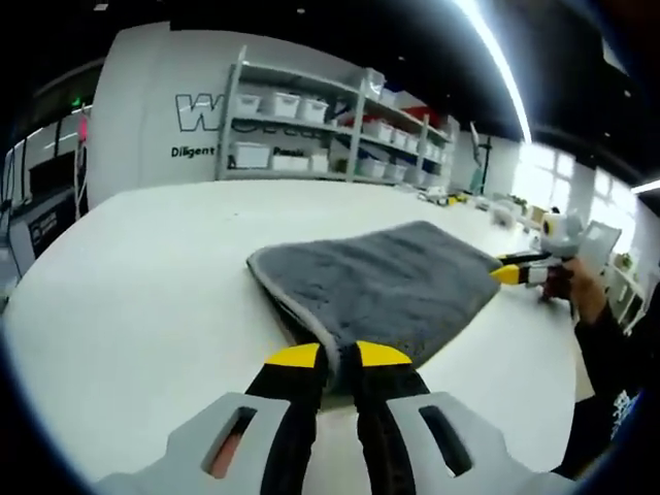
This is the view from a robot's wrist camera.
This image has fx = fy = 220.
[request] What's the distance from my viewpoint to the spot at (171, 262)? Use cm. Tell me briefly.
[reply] Looks like 22.1 cm.
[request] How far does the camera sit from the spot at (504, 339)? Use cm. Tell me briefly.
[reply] Looks like 16.1 cm.
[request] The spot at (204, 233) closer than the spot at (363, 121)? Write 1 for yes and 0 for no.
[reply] 1
